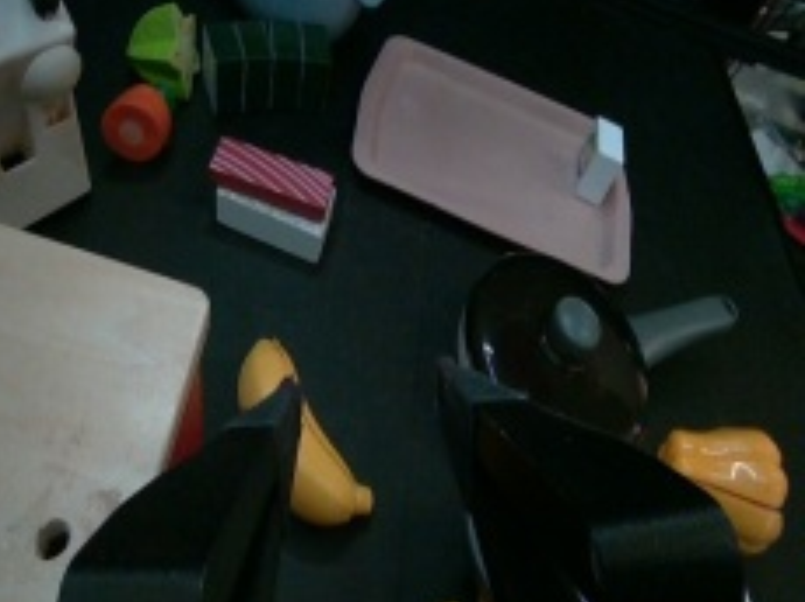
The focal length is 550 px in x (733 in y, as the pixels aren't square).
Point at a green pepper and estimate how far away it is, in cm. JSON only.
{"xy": [162, 43], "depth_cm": 38.9}
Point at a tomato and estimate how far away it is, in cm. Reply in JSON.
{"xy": [138, 120], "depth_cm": 34.8}
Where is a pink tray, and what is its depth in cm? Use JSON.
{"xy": [470, 141], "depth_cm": 44.8}
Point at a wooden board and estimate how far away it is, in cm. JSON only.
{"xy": [15, 386], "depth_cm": 18.7}
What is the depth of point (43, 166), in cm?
30.4
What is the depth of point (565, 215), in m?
0.430
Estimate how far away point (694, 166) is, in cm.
50.4
